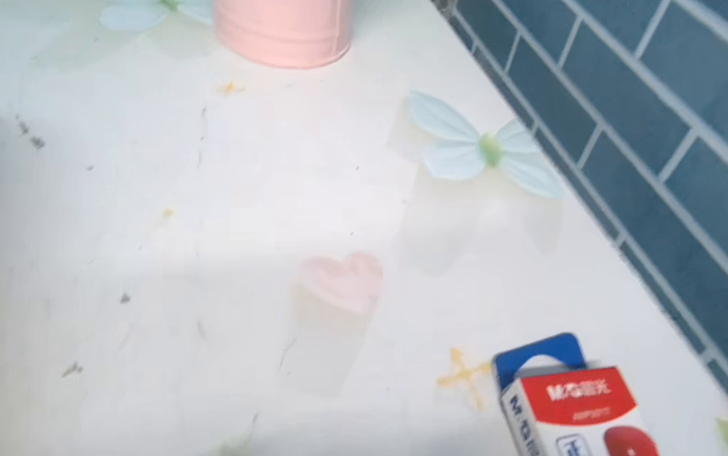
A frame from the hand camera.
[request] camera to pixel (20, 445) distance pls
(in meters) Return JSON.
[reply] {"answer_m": 0.153}
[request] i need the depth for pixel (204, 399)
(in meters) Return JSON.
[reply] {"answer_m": 0.171}
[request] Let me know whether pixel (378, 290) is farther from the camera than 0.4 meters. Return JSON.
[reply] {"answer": false}
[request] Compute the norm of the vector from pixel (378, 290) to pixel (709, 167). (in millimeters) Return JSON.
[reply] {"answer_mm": 205}
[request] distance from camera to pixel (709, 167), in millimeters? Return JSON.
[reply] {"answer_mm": 264}
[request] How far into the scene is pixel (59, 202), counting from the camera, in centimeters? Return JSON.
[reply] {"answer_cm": 22.4}
